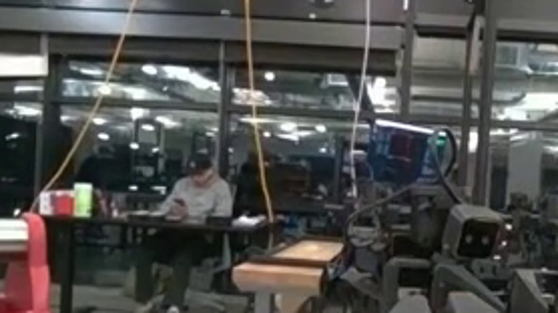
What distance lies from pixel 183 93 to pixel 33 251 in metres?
4.812

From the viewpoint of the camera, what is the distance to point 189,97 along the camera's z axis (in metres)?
5.160

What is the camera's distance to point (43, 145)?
529.9cm

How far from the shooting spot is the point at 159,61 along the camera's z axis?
5237 mm

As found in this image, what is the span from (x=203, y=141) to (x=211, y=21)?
36.20 inches

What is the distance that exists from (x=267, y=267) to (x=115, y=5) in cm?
374.7

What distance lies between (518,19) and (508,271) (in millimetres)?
4720

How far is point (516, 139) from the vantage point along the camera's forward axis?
4924 millimetres

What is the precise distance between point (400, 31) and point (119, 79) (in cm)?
217.2

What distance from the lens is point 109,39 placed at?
5.318 m

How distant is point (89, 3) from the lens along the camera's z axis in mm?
5368

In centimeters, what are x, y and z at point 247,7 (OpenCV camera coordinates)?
(-21.0, -111.7, 511.7)

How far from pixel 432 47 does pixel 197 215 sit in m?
2.150

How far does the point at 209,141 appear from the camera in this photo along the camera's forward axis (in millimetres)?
5090

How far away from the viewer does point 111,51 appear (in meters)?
5.308

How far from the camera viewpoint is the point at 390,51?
4.923m

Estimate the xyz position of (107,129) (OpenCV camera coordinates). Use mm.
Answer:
(-1275, -192, 5251)

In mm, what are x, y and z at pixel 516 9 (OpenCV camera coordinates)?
(1832, -1142, 4893)
